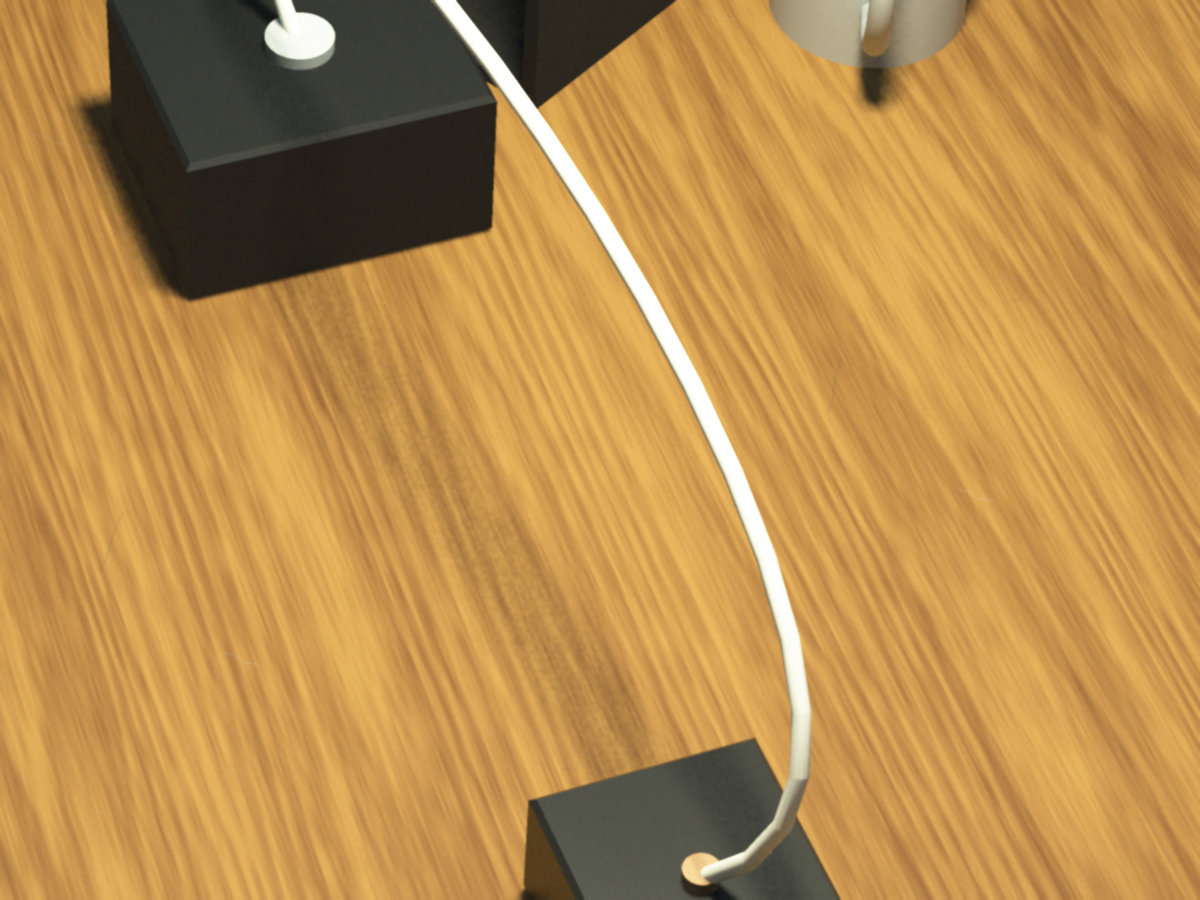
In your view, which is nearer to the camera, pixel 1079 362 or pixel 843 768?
pixel 843 768

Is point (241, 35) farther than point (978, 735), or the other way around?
point (241, 35)

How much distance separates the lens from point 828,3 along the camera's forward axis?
1.572 m

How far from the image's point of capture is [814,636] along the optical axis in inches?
54.77

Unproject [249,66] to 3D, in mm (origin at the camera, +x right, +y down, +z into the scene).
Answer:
(-124, -135, 1475)

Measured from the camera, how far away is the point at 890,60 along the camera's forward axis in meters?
1.587

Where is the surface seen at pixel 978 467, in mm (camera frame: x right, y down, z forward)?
(131, 6, 1448)

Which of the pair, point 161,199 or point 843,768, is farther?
point 161,199

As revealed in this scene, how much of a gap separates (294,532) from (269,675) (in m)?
0.064

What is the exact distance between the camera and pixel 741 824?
127.6cm

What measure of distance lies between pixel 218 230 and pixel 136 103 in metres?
0.062

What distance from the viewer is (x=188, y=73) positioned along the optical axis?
1.470 metres

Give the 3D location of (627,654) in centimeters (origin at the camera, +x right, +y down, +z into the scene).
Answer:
(0.9, 6.8, 138.2)

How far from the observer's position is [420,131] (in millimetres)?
1467

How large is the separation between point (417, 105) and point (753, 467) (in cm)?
17.4

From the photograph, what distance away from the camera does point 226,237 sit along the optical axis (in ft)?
4.817

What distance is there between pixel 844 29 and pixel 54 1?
301mm

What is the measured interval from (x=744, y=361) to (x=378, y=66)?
0.546 ft

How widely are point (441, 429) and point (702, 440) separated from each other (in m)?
0.091

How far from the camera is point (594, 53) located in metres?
1.578

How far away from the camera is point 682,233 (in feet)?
4.991
